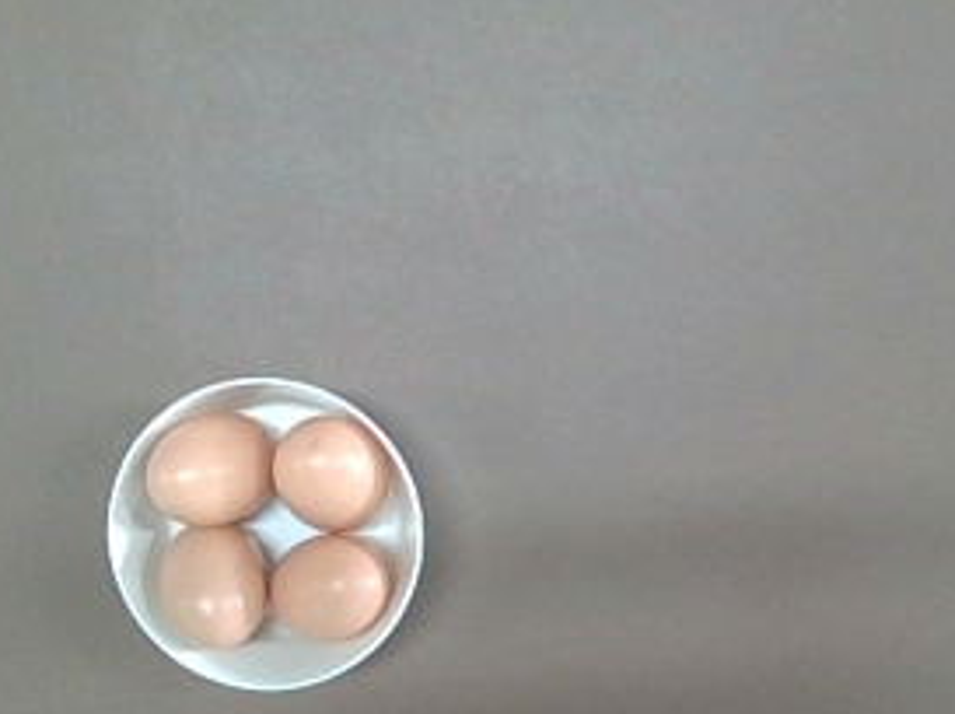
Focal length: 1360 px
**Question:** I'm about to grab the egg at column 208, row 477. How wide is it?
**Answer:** 0.046 m

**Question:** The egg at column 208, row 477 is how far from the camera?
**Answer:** 0.504 m

